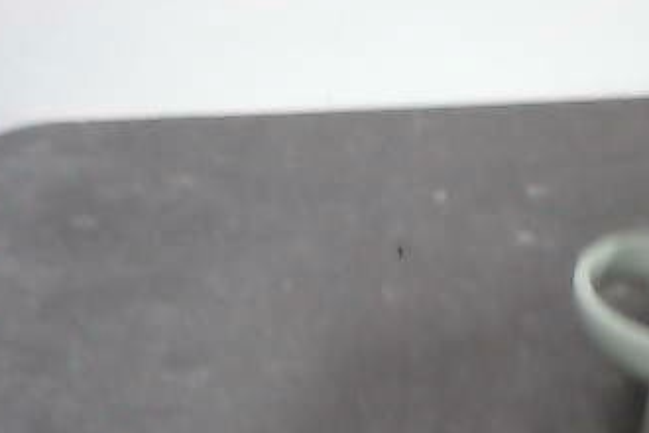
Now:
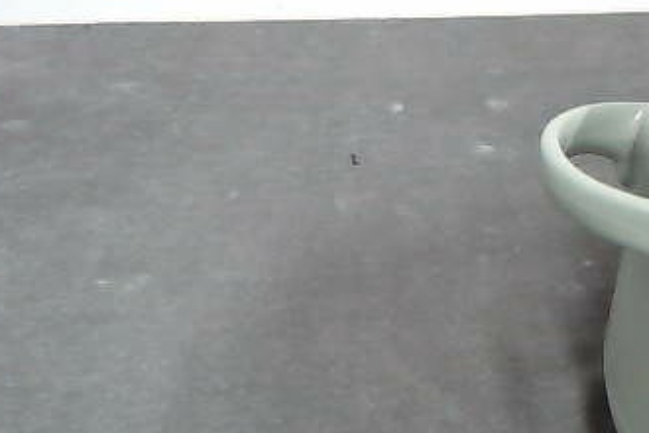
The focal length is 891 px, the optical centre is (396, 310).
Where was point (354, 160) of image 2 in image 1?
[401, 251]
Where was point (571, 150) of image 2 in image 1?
[600, 283]
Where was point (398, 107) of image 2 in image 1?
[441, 196]
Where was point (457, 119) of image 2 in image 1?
[498, 208]
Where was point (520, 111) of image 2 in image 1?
[559, 197]
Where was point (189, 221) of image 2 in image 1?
[246, 314]
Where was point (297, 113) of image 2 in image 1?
[346, 203]
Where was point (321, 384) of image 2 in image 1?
out of view
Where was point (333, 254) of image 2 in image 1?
[381, 347]
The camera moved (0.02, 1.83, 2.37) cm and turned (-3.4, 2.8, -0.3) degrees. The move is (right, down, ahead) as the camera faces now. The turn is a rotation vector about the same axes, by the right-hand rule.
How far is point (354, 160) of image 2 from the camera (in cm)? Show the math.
Match in image 1: (401, 251)
Lens distortion: small
With the camera's turn undone = (401, 251) rotated by (3.4, -2.8, 0.3) degrees = (358, 197)
Shift in y = 197 − 160 = 37 px
Pixels from centre = 197 − 310 = -113 px
Depth = (focal length × move down − pixels from centre × move ahead) / shift = (891 × 1.83 − (-113) × 2.37) / 37 = (1630.53 − (-267.81)) / 37 = 1898.34 / 37 = 51.3 cm
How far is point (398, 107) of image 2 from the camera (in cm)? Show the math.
Match in image 1: (441, 196)
Lens distortion: small
With the camera's turn undone = (441, 196) rotated by (3.4, -2.8, 0.3) degrees = (398, 142)
Shift in y = 142 − 107 = 35 px
Pixels from centre = 142 − 310 = -168 px
Depth = (focal length × move down − pixels from centre × move ahead) / shift = (891 × 1.83 − (-168) × 2.37) / 35 = (1630.53 − (-398.16)) / 35 = 2028.69 / 35 = 58.0 cm
